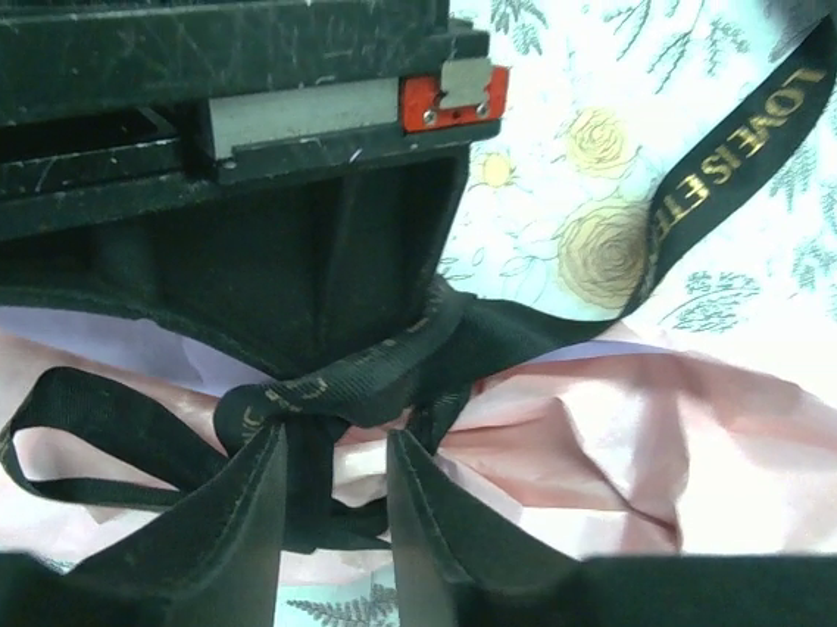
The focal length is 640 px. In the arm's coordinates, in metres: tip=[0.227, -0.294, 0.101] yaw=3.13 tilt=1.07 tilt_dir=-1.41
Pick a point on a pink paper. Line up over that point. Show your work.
Pink paper: pixel (737, 449)
Where the gripper would land: (414, 450)
Offset right in the image ≈ 0.092 m
Offset up in the image ≈ -0.002 m
Image right, in the arm's axes = (cos(yaw), sin(yaw)) = (cos(3.13), sin(3.13)) = (-1.000, 0.012)
Image up, in the arm's axes = (-sin(yaw), cos(yaw)) = (-0.012, -1.000)
Move = offset right × image right + offset up × image up = 0.092 × (-1.000, 0.012) + (-0.002) × (-0.012, -1.000) = (-0.092, 0.003) m
New position = tip + move = (0.227, -0.294) + (-0.092, 0.003) = (0.135, -0.291) m
Length of the move = √((-0.092)² + 0.003²) = 0.092 m
Already lined up (within 0.02 m)? 0.092 ≥ 0.02, so no
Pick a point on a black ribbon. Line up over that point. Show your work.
Black ribbon: pixel (472, 337)
Where the gripper would land: (414, 450)
Offset right in the image ≈ 0.031 m
Offset up in the image ≈ 0.026 m
Image right, in the arm's axes = (cos(yaw), sin(yaw)) = (cos(3.13), sin(3.13)) = (-1.000, 0.012)
Image up, in the arm's axes = (-sin(yaw), cos(yaw)) = (-0.012, -1.000)
Move = offset right × image right + offset up × image up = 0.031 × (-1.000, 0.012) + 0.026 × (-0.012, -1.000) = (-0.031, -0.026) m
New position = tip + move = (0.227, -0.294) + (-0.031, -0.026) = (0.196, -0.320) m
Length of the move = √((-0.031)² + (-0.026)²) = 0.040 m
Already lined up (within 0.02 m)? 0.040 ≥ 0.02, so no
